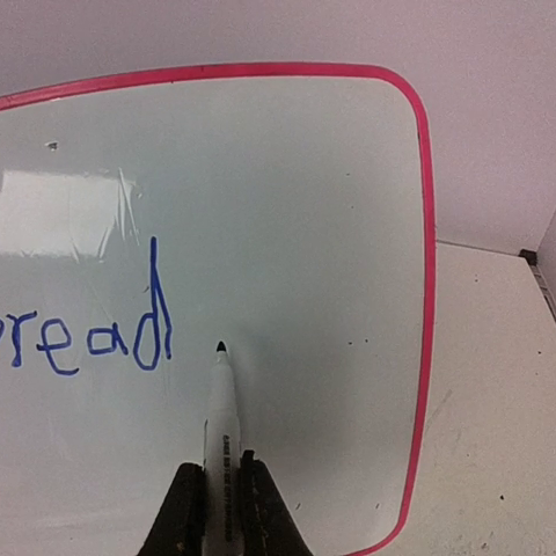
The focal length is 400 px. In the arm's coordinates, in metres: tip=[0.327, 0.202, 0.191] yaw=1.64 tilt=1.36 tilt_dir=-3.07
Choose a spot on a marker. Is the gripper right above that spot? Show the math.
Marker: pixel (221, 541)
Spot straight below the gripper: (228, 479)
Offset right in the picture ≈ -0.001 m
Offset up in the picture ≈ -0.019 m
Picture right, in the arm's axes = (cos(yaw), sin(yaw)) = (cos(1.64), sin(1.64)) = (-0.069, 0.998)
Picture up, in the arm's axes = (-sin(yaw), cos(yaw)) = (-0.998, -0.069)
Move = offset right * picture right + offset up * picture up = -0.001 * (-0.069, 0.998) + (-0.019) * (-0.998, -0.069) = (0.019, 0.000) m
New position = tip + move = (0.327, 0.202) + (0.019, 0.000) = (0.346, 0.202) m
Distance to move = sqrt(0.019^2 + 0.000^2) = 0.019 m
Lined up (within 0.02 m)? 0.019 < 0.02, so yes
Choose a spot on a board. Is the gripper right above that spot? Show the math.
Board: pixel (64, 240)
Spot straight below the gripper: (228, 479)
Offset right in the picture ≈ -0.062 m
Offset up in the picture ≈ 0.085 m
Picture right, in the arm's axes = (cos(yaw), sin(yaw)) = (cos(1.64), sin(1.64)) = (-0.069, 0.998)
Picture up, in the arm's axes = (-sin(yaw), cos(yaw)) = (-0.998, -0.069)
Move = offset right * picture right + offset up * picture up = -0.062 * (-0.069, 0.998) + 0.085 * (-0.998, -0.069) = (-0.081, -0.068) m
New position = tip + move = (0.327, 0.202) + (-0.081, -0.068) = (0.246, 0.134) m
Distance to move = sqrt((-0.081)^2 + (-0.068)^2) = 0.106 m
Lined up (within 0.02 m)? 0.106 >= 0.02, so no
